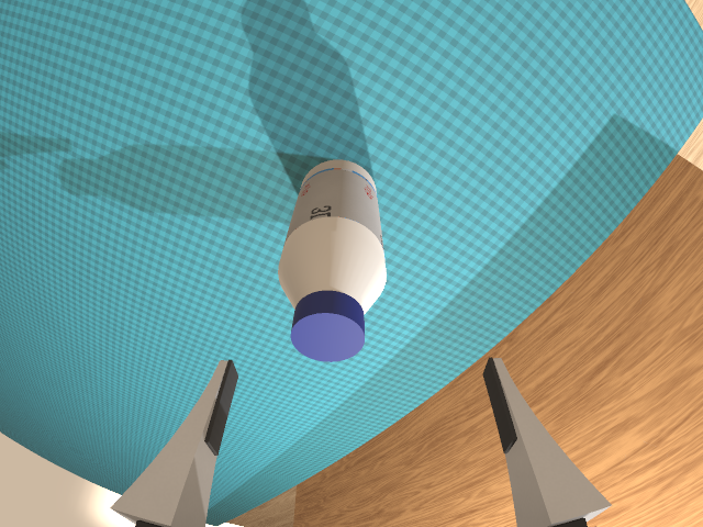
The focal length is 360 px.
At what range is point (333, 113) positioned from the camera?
0.699 feet

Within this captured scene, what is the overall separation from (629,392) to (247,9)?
2.068 ft

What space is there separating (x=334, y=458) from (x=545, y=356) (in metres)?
0.415

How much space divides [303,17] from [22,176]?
281 millimetres

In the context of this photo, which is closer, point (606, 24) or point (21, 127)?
point (606, 24)

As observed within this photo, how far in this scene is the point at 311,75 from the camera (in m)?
0.198

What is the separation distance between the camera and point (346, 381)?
0.378m

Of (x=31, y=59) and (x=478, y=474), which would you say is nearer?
(x=31, y=59)

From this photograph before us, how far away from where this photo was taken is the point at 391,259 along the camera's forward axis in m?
0.280

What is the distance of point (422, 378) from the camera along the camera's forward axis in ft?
1.231

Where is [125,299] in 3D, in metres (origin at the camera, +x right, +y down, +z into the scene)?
(-0.223, 0.035, 0.310)

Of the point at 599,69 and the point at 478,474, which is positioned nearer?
the point at 599,69

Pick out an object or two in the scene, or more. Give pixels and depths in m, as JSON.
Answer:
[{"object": "bottle", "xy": [333, 260], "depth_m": 0.153}]

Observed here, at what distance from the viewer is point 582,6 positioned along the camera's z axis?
158 millimetres

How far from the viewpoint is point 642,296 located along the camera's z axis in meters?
0.449

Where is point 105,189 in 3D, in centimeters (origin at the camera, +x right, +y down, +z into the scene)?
(-19.6, -5.9, 24.0)

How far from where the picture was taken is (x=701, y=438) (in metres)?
0.269

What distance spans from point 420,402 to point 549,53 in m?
0.378
